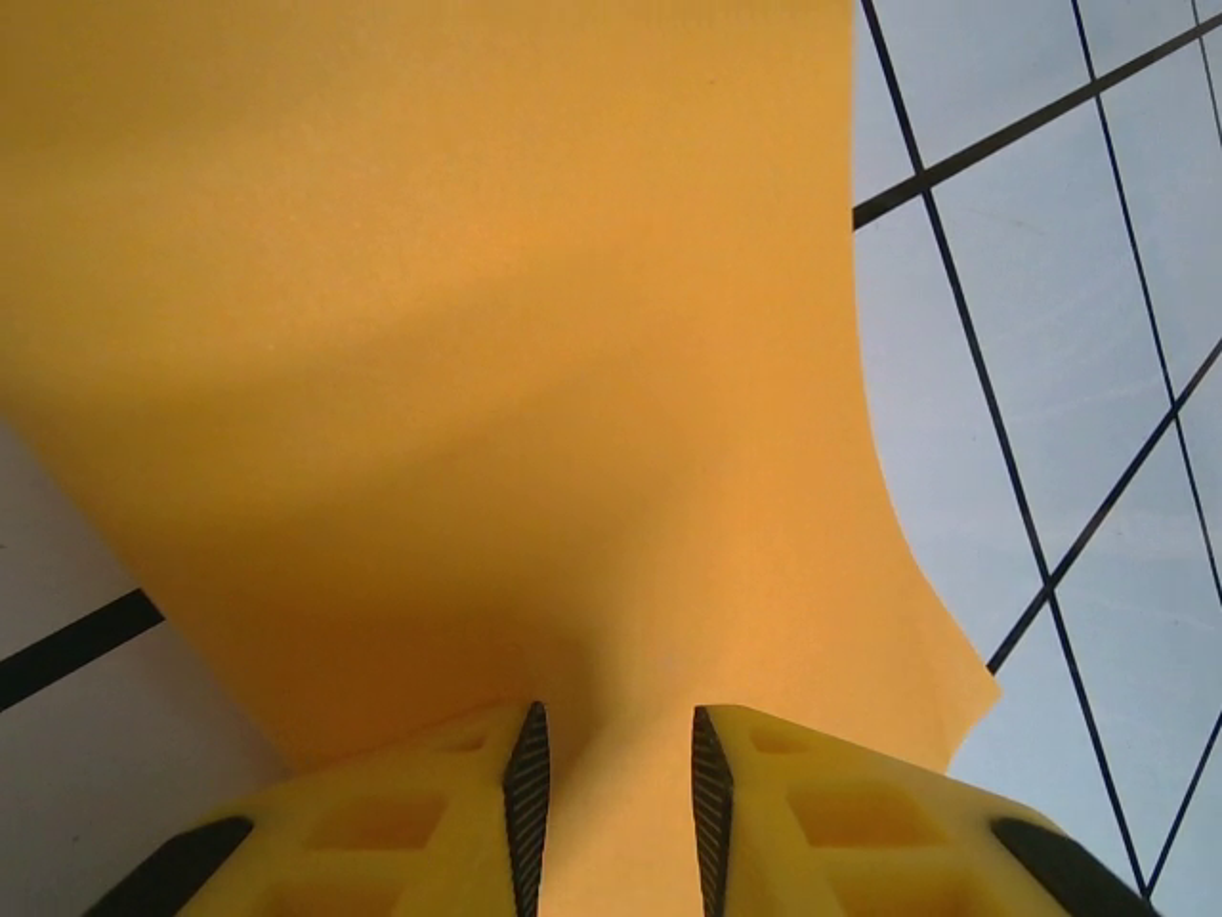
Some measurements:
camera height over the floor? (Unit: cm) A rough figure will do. 9 centimeters
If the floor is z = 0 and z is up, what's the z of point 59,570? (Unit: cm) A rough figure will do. 0 centimeters
